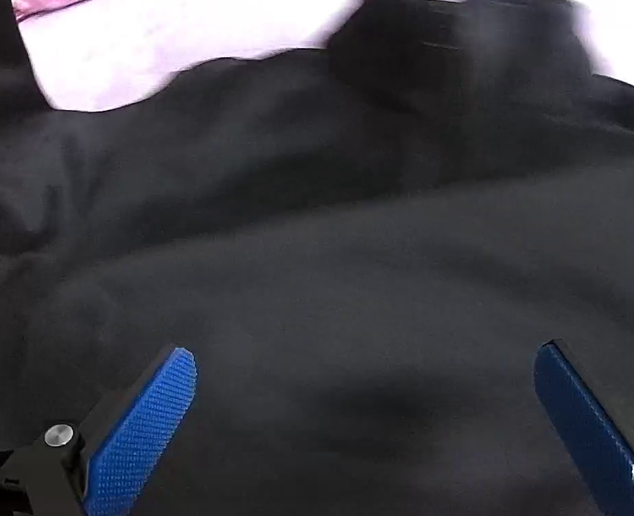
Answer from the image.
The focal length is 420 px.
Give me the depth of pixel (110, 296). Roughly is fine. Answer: 19 cm.
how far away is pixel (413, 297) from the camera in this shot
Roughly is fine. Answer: 17 cm.
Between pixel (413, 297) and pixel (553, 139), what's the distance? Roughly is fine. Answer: 13 cm.
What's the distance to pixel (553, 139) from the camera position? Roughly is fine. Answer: 21 cm.
